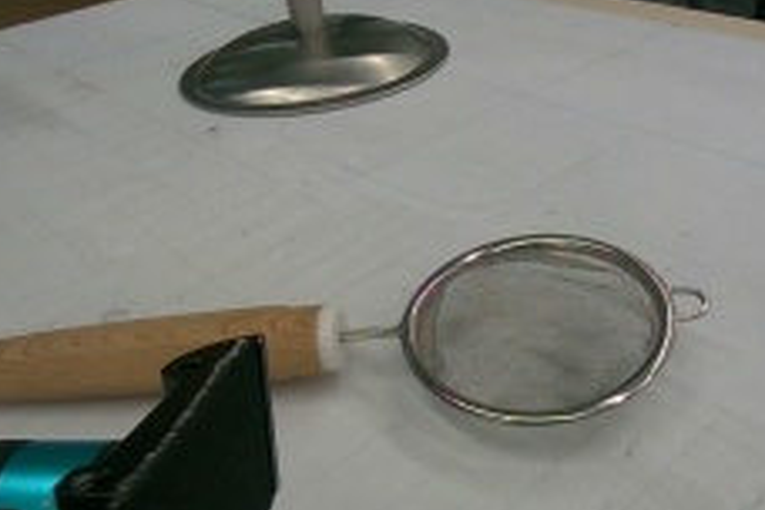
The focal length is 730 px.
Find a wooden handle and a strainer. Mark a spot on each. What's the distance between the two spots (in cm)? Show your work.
Wooden handle: at (92, 360), depth ~ 19.0 cm
Strainer: at (535, 327), depth ~ 20.9 cm
Gap across the image ~ 11.8 cm
Depth gap = 20.9 - 19.0 = 1.9 cm
Straight-line distance = sqrt(gap across the image**2 + depth gap**2) = sqrt(11.8**2 + 1.9**2) = 12.0 cm
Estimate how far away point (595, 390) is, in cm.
18.6
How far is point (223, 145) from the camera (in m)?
0.330
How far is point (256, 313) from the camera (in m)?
0.189
